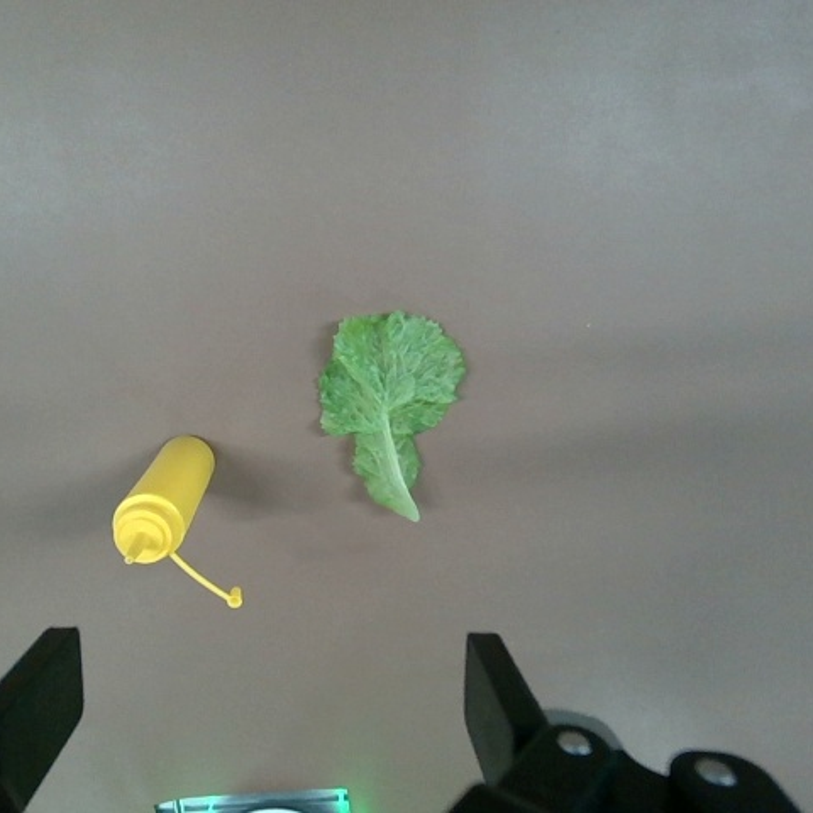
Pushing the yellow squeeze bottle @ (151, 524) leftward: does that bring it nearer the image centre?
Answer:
no
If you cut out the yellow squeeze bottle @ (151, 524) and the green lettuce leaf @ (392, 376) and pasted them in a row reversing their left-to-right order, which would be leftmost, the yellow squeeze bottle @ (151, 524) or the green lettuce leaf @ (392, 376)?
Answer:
the green lettuce leaf
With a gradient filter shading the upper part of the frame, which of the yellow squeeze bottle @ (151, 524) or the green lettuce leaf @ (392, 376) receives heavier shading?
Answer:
the green lettuce leaf
